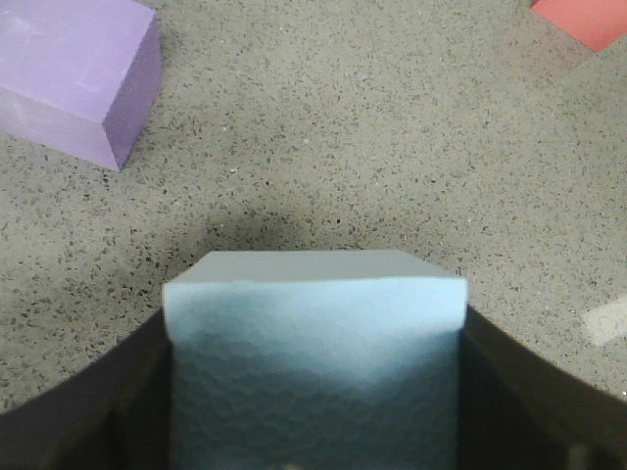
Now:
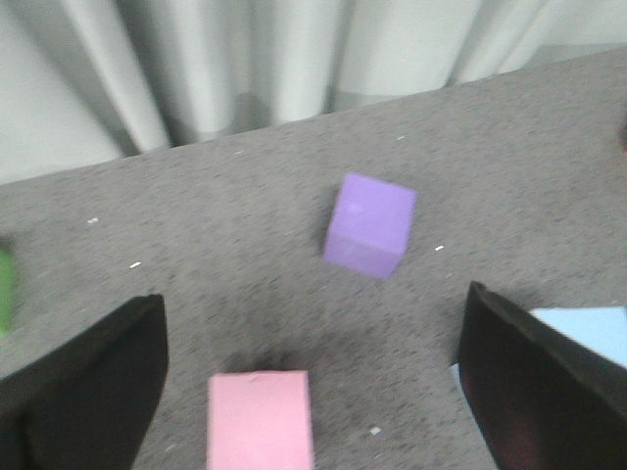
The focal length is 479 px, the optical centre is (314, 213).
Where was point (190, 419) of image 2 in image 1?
out of view
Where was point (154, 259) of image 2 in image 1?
out of view
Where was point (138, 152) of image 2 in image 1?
out of view
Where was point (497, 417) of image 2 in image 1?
on the gripper
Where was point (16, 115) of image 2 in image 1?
out of view
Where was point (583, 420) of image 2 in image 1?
on the gripper
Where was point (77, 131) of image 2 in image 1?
out of view
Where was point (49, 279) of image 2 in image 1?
out of view
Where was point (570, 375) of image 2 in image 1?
on the gripper
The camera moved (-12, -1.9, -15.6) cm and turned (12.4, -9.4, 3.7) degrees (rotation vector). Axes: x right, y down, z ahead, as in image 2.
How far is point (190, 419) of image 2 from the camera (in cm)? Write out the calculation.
Match in image 1: out of view, so can't triangulate
Depth ≈ 35.2 cm
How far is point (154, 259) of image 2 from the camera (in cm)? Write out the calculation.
Match in image 1: out of view, so can't triangulate
Depth ≈ 40.7 cm
